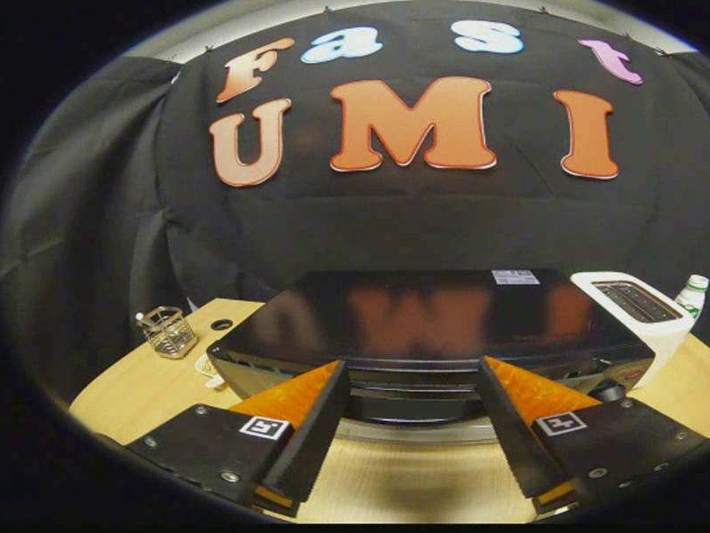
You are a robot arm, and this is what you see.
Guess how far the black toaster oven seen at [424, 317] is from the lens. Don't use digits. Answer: Twenty-four centimetres
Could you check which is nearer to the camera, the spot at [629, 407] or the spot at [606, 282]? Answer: The spot at [629, 407]
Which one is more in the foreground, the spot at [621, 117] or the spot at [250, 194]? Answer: The spot at [621, 117]
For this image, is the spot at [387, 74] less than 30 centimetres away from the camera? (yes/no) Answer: No
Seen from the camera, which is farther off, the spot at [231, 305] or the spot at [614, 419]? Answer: The spot at [231, 305]
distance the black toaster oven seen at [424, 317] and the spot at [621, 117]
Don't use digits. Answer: Sixty-five centimetres
